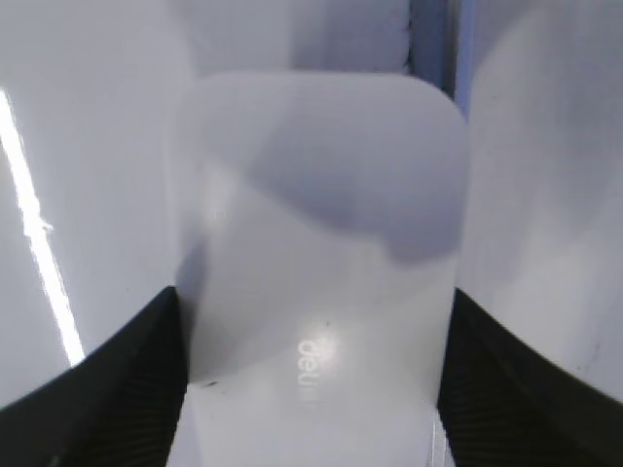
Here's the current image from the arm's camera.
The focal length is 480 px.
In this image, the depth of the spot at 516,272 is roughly 18cm.
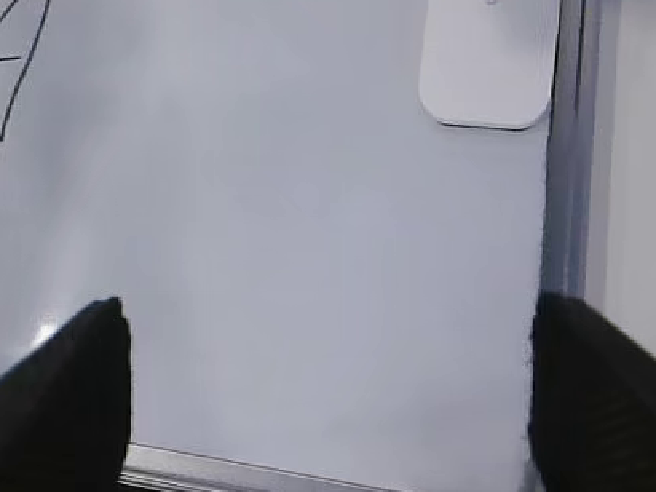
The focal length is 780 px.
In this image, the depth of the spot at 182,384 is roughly 41cm.
